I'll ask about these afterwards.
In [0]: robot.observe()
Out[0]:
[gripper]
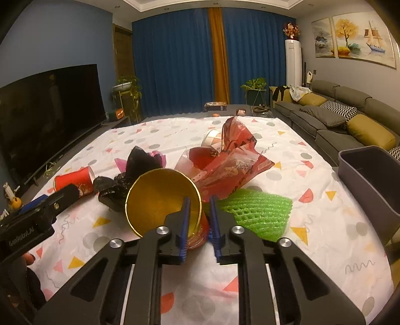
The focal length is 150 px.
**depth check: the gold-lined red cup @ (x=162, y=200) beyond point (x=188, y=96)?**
No.

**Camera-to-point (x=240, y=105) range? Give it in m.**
Approximately 1.81 m.

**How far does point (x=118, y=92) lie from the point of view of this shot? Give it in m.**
Approximately 1.90 m.

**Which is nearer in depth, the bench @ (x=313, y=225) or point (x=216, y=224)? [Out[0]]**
Point (x=216, y=224).

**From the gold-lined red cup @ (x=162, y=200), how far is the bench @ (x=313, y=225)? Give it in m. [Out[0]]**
Approximately 0.21 m.

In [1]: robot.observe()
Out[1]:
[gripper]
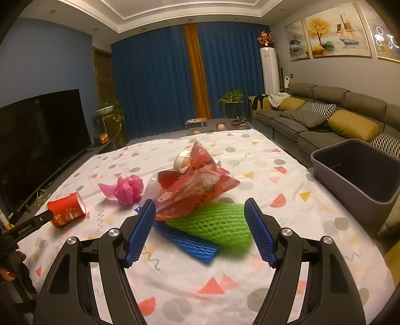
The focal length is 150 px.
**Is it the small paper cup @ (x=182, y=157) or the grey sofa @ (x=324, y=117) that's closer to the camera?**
The small paper cup.

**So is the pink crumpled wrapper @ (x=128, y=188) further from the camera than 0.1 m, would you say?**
Yes.

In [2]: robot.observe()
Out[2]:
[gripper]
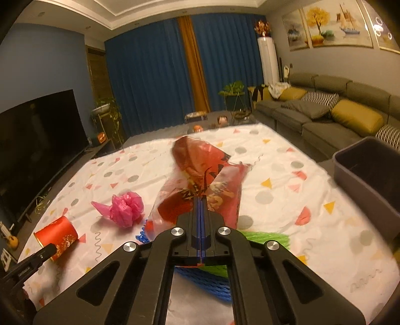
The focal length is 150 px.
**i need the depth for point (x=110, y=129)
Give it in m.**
Approximately 2.02 m.

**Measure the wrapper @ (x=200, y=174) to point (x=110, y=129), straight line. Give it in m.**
Approximately 2.36 m.

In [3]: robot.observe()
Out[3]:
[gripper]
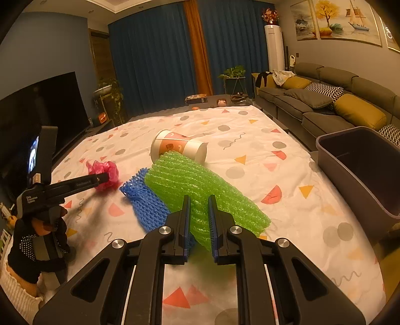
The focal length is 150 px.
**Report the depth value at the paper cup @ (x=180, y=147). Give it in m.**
Approximately 0.24 m.

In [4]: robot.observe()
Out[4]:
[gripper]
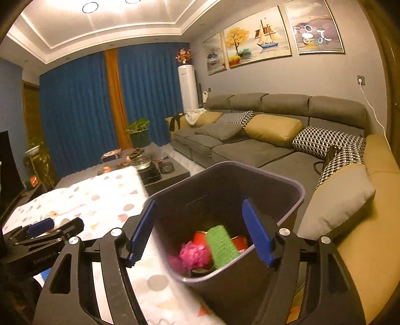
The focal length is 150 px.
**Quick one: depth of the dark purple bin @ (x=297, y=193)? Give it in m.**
Approximately 0.21 m.

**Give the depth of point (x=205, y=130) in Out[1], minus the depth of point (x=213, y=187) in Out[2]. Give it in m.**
1.42 m.

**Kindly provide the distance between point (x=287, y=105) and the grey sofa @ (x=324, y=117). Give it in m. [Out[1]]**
Approximately 0.83 m.

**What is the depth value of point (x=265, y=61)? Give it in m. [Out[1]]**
Approximately 2.49 m.

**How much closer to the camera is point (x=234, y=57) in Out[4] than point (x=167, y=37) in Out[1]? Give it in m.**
0.37 m.

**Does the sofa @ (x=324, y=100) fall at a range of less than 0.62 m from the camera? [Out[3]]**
No.

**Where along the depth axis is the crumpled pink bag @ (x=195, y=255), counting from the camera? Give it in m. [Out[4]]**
Approximately 0.26 m.

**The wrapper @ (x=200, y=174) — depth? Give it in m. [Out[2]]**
Approximately 0.14 m.

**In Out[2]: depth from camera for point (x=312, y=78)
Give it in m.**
Approximately 1.58 m.

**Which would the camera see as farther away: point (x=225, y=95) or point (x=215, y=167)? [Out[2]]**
Point (x=225, y=95).

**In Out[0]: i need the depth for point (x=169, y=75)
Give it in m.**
Approximately 2.79 m.

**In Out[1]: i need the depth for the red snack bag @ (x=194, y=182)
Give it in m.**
Approximately 0.19 m.

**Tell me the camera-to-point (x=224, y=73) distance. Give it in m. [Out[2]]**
Approximately 2.76 m.

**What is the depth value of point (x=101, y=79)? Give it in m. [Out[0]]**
Approximately 1.68 m.

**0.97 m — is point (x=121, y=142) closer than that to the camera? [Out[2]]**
No.

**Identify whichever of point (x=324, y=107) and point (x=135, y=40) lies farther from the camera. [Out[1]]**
Point (x=135, y=40).

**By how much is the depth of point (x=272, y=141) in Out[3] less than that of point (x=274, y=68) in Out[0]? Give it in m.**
2.21 m.

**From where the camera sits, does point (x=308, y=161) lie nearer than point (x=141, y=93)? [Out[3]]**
Yes.

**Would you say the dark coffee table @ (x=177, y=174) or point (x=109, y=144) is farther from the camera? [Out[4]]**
Point (x=109, y=144).

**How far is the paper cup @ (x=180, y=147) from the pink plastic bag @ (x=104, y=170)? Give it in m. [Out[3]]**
Approximately 0.15 m.

